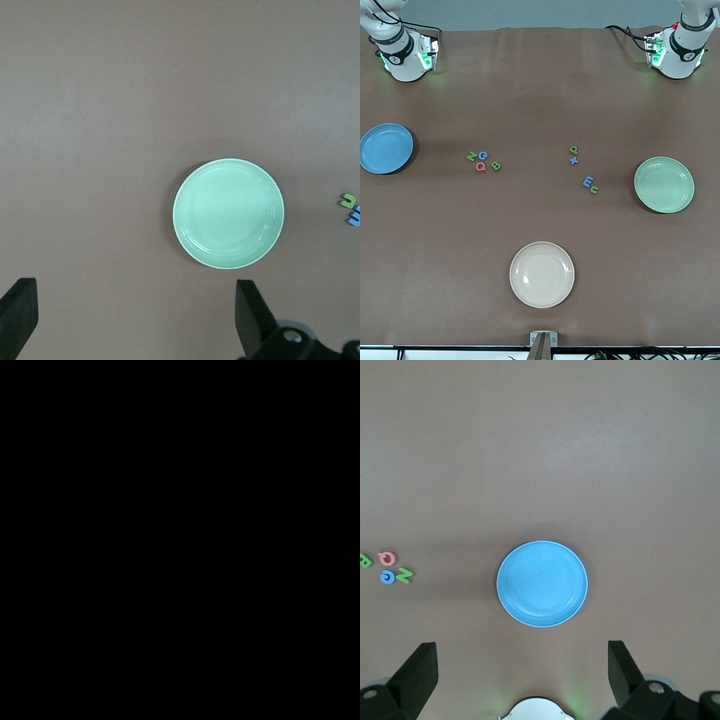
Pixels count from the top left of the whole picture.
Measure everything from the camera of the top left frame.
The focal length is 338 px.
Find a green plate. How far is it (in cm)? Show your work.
Location: (227, 214)
Opposite edges: (172, 214), (284, 214)
Span in pixels = 284 − 172 = 112 px
Actual span ≈ 20.0 cm
Distance from the camera = focal length × actual span ÷ span in pixels = 338 × 20.0 ÷ 112 = 60.4 cm
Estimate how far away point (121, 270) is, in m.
0.628
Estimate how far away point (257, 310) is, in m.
0.122
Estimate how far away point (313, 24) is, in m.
0.600
